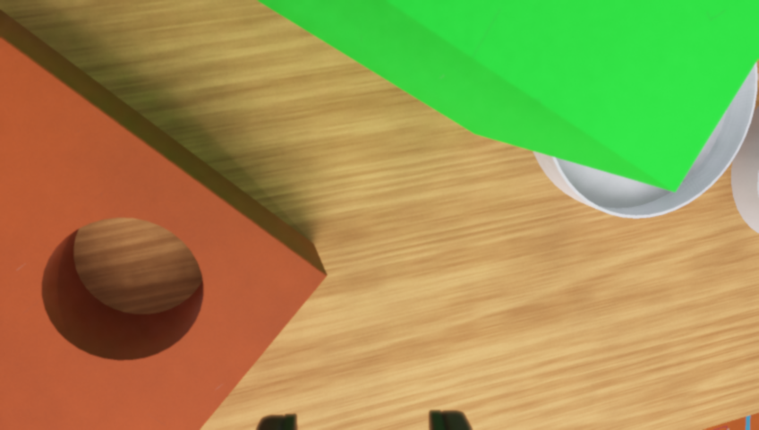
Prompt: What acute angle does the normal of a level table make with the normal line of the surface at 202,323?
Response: 0 degrees

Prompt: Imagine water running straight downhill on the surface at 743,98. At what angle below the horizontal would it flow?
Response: 89 degrees

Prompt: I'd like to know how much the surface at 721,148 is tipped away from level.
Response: 89 degrees

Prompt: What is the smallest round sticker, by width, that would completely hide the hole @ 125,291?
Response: 5.5 cm

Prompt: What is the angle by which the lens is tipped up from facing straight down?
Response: 19 degrees

